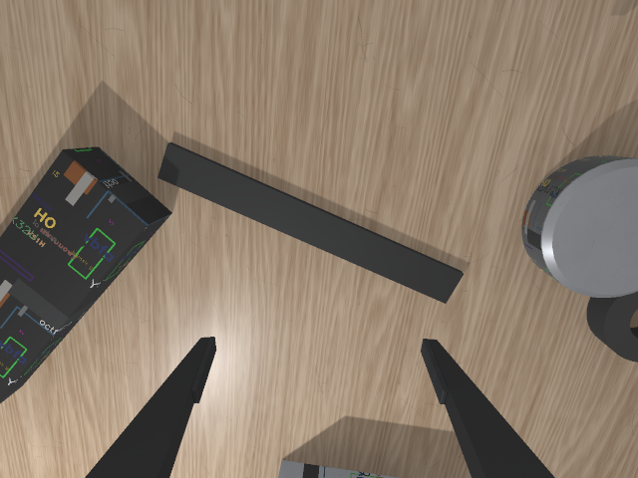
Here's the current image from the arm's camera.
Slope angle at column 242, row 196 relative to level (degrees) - 0 deg
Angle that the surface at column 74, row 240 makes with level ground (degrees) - 0 deg
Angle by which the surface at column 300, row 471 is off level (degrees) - 90 deg
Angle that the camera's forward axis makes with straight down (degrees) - 17 deg
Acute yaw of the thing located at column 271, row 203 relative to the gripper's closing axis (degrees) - 22 deg
